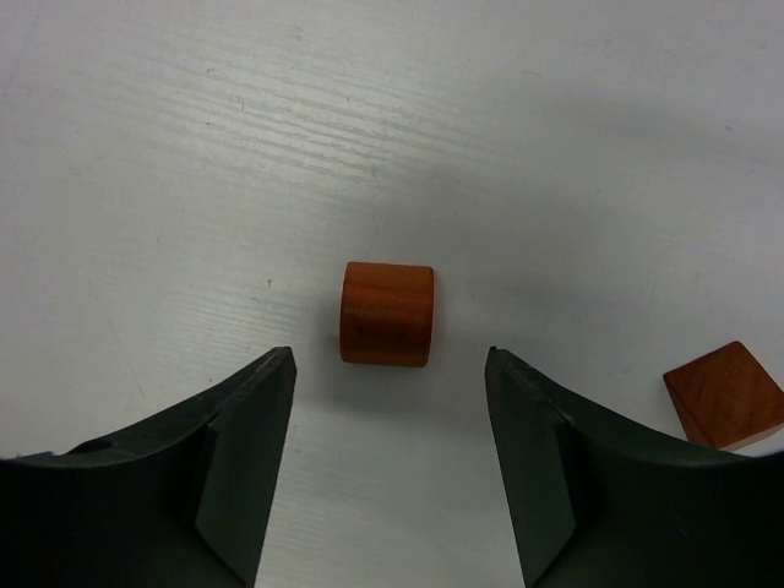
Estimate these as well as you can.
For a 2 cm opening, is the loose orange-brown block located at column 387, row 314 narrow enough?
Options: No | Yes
No
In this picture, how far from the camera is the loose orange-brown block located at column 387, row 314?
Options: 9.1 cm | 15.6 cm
15.6 cm
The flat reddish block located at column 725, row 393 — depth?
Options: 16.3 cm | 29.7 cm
16.3 cm
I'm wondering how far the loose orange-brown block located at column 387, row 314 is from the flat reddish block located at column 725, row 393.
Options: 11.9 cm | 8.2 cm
11.9 cm
